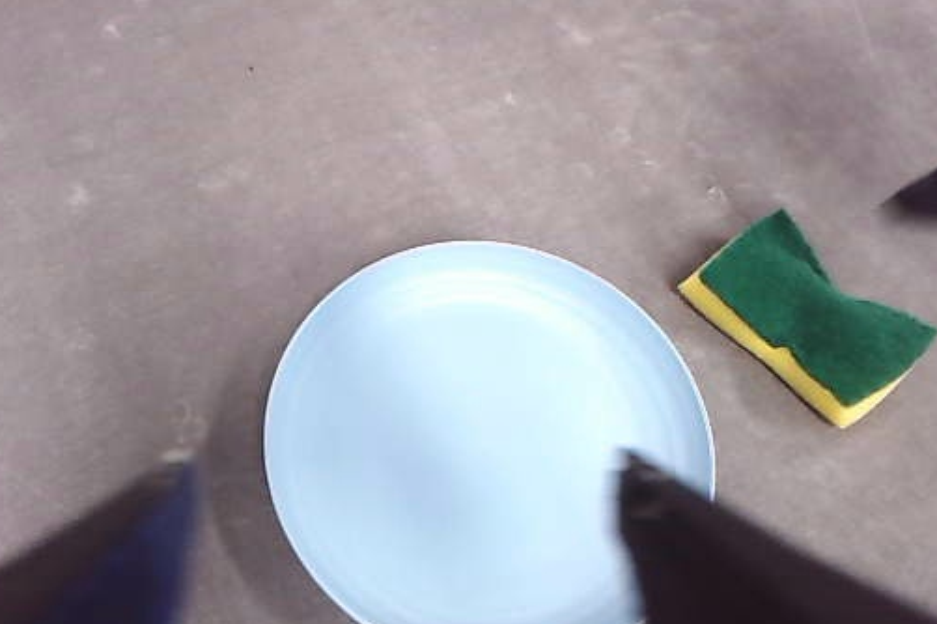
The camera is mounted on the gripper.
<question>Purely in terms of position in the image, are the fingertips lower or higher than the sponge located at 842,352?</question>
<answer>The fingertips are lower in the image.</answer>
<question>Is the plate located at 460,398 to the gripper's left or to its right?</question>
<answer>It's right for the plate located at 460,398.</answer>
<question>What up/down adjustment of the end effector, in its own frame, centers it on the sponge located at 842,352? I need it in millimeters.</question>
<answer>The TCP, moving up or down in the gripper's frame to center on the sponge located at 842,352, needs to go 88 millimeters down.</answer>
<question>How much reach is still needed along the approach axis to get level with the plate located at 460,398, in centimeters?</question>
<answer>Approximately 24.8 centimeters.</answer>
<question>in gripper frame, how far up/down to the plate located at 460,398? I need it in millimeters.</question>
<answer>The gripper's vertical error to the plate located at 460,398, expressed in its own frame, is 110 millimeters down.</answer>
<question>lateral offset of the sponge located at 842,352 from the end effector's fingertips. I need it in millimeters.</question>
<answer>Roughly 206 millimeters to the right for the sponge located at 842,352.</answer>
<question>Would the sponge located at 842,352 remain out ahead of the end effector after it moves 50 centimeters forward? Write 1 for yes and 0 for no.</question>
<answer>0</answer>
